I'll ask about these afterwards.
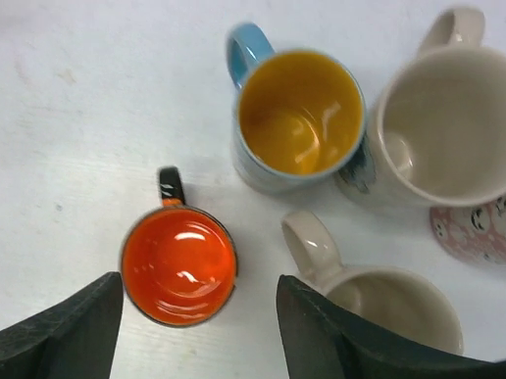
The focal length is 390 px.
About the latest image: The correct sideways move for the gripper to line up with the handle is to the right.
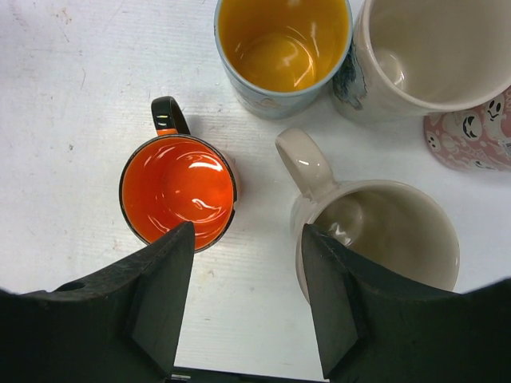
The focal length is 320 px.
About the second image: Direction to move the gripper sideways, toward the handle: left.
